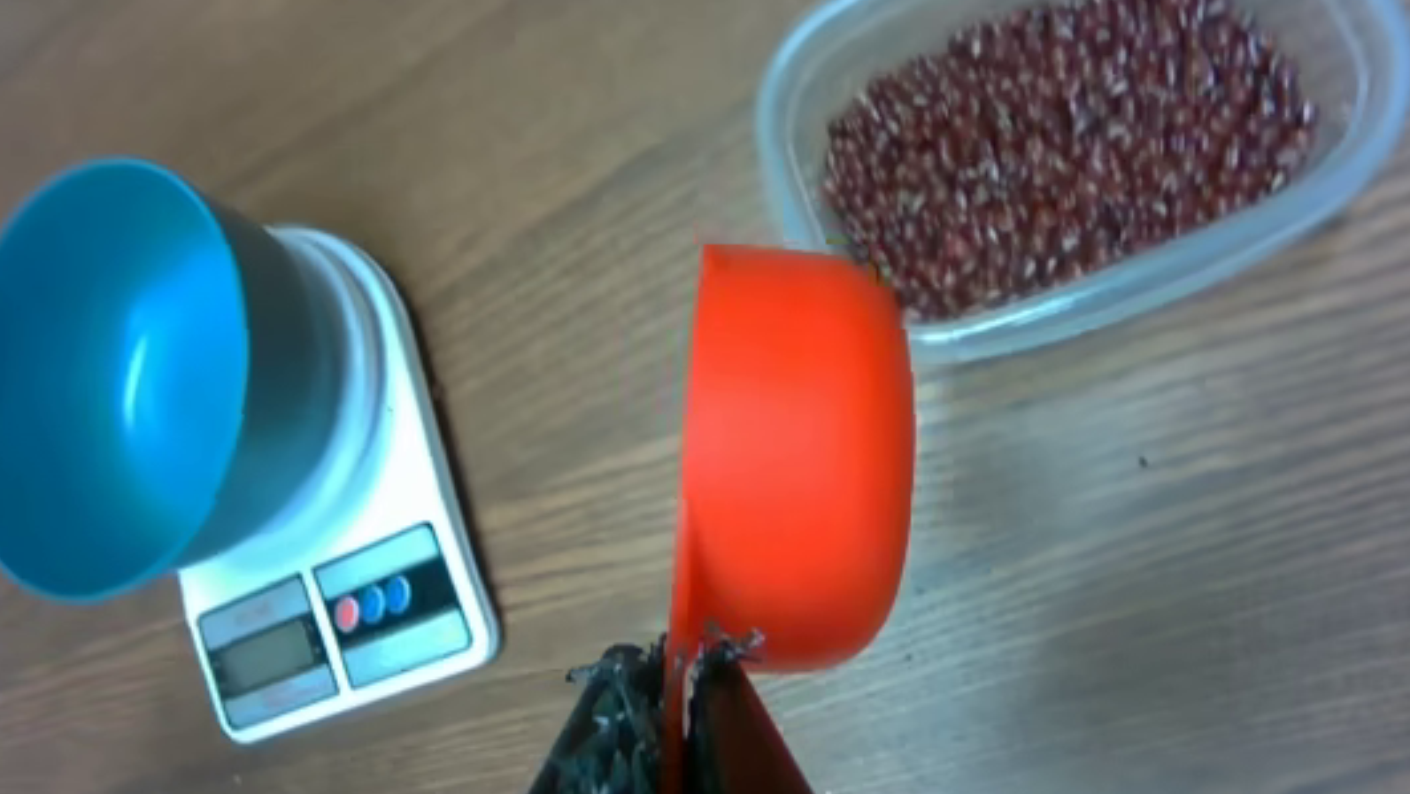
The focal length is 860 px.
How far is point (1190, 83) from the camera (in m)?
0.252
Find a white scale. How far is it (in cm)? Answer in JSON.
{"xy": [335, 609], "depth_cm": 36.8}
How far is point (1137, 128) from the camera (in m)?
0.252
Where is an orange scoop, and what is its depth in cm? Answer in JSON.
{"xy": [800, 418], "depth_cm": 9.7}
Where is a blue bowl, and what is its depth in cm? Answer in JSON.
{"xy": [147, 354], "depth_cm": 39.0}
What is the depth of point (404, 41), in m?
0.415
